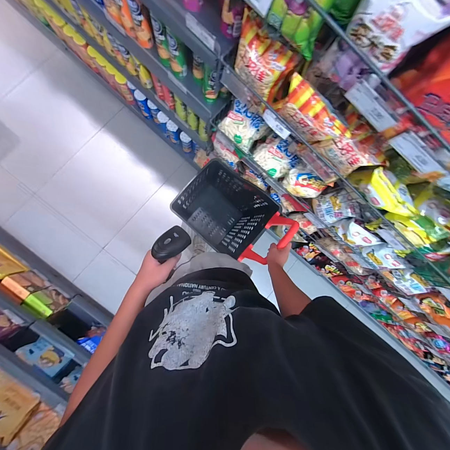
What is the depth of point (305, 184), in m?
0.841
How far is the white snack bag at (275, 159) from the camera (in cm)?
86.5
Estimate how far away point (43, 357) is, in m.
0.904
